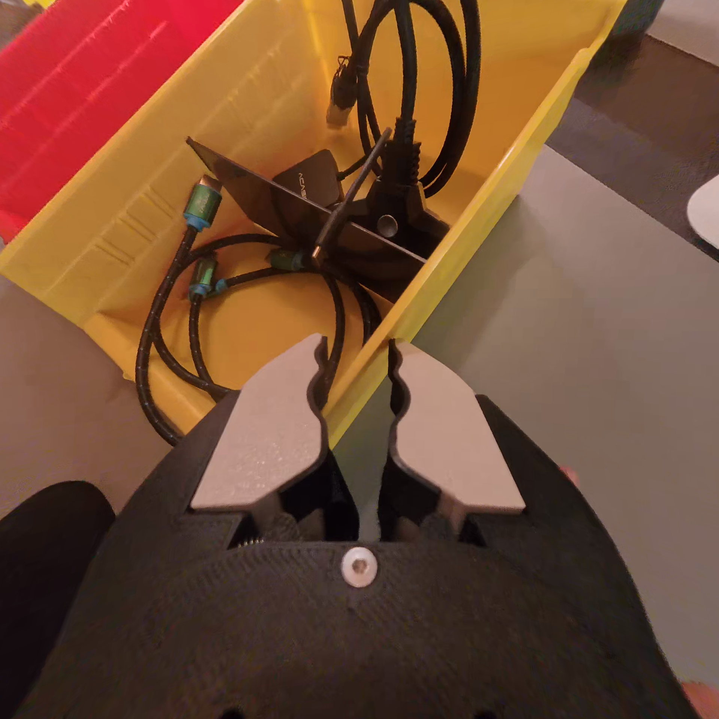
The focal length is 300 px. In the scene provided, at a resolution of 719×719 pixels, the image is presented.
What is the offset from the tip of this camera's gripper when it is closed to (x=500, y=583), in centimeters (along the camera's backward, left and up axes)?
(9.7, -2.3, -4.4)

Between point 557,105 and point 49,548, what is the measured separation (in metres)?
0.40

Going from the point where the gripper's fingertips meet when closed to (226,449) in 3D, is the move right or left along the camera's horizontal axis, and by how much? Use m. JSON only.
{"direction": "left", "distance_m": 0.033}

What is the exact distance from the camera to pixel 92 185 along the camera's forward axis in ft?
0.59

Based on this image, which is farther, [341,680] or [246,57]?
[246,57]

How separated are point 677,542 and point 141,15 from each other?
1.990ft

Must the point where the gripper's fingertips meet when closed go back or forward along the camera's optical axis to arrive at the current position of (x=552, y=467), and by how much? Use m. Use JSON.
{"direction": "back", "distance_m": 0.073}

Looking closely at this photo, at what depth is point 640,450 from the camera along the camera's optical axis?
170mm

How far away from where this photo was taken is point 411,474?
0.228 ft

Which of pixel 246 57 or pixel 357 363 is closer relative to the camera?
pixel 357 363

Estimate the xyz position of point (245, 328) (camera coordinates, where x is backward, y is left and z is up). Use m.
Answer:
(-0.239, 0.090, 0.024)

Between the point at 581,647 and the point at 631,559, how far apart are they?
0.566 ft

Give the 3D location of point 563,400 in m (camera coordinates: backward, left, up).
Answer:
(-0.186, -0.126, -0.025)

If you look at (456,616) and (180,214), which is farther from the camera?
(180,214)

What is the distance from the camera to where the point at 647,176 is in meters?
0.22

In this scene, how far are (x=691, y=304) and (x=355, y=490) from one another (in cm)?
24.0

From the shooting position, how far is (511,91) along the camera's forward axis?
18.1cm

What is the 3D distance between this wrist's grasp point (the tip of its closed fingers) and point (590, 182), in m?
0.23

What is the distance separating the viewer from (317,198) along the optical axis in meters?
0.22

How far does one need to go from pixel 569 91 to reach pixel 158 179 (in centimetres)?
24.1

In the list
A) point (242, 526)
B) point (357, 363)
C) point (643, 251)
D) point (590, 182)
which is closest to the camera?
point (242, 526)

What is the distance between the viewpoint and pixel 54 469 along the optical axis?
245 millimetres

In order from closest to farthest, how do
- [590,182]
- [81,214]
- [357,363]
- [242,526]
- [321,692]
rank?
[321,692] → [242,526] → [357,363] → [81,214] → [590,182]

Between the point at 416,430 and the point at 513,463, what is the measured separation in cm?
2.4

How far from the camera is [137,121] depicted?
179 millimetres

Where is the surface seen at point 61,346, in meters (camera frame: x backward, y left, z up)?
(-0.285, 0.281, 0.012)

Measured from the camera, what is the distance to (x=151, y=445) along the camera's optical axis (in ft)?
0.77
